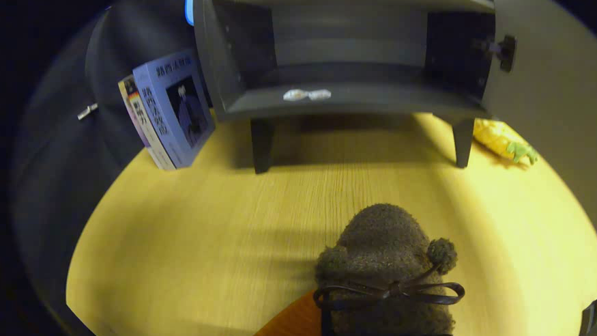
From where the picture was taken, the wooden tabletop at pixel (204,233) is about 26.4 cm away.
From where the picture was taken, the spot at (461,220) is about 21.8 cm away.
From where the picture was taken, the dark grey shoe cabinet at pixel (347,100) is about 24.0 cm away.
